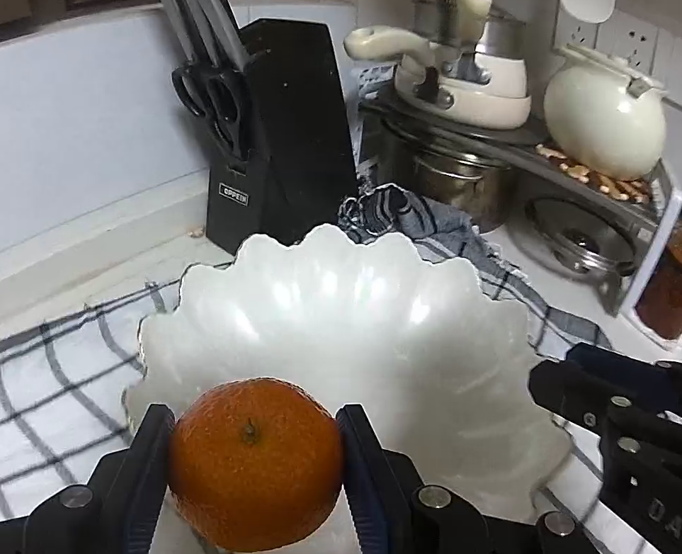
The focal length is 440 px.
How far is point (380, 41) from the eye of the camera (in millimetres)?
335

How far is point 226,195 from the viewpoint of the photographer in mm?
418

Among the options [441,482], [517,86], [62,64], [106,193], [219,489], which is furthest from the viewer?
[517,86]

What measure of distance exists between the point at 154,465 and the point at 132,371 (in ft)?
0.870

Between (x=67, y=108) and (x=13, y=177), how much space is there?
80 millimetres

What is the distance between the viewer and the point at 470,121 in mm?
462

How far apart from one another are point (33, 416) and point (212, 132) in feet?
0.958

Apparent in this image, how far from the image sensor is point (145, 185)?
41.9cm

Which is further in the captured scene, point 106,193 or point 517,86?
point 517,86

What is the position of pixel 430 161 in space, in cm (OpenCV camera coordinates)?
(10.7, -13.3, 48.8)

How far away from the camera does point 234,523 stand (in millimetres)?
83

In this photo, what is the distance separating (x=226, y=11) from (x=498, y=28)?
311mm

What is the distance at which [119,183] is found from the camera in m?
0.392

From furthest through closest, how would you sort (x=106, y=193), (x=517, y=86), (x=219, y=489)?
(x=517, y=86) → (x=106, y=193) → (x=219, y=489)

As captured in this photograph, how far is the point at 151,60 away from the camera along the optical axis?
353 millimetres

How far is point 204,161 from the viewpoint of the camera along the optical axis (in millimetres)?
464

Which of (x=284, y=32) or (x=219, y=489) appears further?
(x=284, y=32)

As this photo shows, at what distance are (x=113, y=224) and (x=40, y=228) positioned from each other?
0.077m

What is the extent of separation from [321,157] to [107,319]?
0.844 feet

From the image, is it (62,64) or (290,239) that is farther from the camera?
(290,239)

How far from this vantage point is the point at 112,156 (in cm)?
37.2

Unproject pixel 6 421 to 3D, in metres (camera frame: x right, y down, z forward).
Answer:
(-0.252, 0.111, 0.248)

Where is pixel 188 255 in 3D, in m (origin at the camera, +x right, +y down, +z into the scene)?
(-0.160, -0.024, 0.441)
